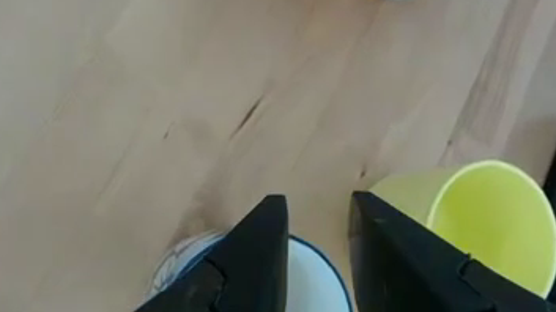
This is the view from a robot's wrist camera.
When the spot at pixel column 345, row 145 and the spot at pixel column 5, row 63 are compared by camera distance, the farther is the spot at pixel column 345, row 145.
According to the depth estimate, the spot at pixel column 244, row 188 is 32.0 cm from the camera.
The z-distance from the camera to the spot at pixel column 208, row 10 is 32.0 cm.
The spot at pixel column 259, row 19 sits 33.2 cm from the camera.
